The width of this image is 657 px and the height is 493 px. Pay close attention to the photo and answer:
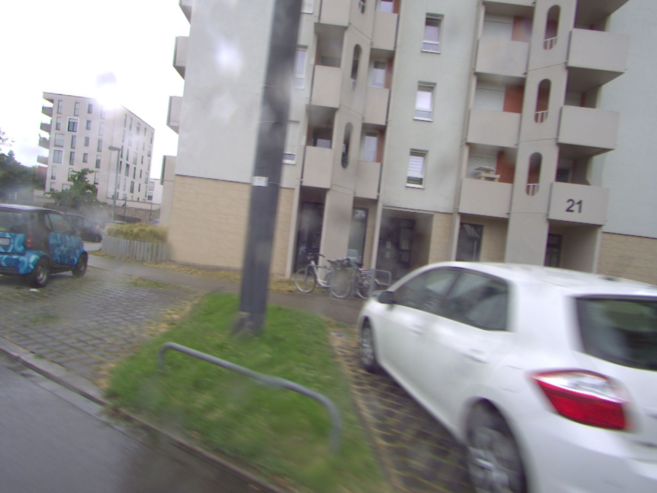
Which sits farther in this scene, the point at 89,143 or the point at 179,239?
the point at 89,143

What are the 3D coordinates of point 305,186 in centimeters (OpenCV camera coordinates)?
(-80, -195, 1382)

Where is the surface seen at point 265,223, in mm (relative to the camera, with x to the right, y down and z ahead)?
(-829, -282, 5241)

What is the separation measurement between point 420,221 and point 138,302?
550 inches

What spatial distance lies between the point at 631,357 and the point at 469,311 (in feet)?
3.56

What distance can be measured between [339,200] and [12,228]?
30.8 ft

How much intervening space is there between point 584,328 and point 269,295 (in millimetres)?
3821

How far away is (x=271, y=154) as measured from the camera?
17.3 ft

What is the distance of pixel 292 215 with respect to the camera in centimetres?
1482

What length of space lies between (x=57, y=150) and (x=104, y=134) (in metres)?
8.75

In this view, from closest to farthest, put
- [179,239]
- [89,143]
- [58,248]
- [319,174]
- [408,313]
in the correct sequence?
[408,313] < [58,248] < [319,174] < [179,239] < [89,143]

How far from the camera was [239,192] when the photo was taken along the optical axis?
14.8 meters

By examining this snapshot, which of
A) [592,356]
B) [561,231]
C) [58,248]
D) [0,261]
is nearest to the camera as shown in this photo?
[592,356]

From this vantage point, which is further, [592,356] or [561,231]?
[561,231]

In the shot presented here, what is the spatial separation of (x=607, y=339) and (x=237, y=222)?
13.2 metres

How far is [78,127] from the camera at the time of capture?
71734 mm

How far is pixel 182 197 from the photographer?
14.7 meters

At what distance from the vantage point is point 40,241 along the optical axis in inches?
307

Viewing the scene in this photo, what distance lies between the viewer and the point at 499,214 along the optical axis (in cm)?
1608

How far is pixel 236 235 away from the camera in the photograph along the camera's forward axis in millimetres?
14765

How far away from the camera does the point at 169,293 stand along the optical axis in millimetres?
8873

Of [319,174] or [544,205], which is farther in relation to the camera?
[544,205]

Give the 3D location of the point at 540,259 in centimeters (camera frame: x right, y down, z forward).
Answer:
(774, 48, 1510)
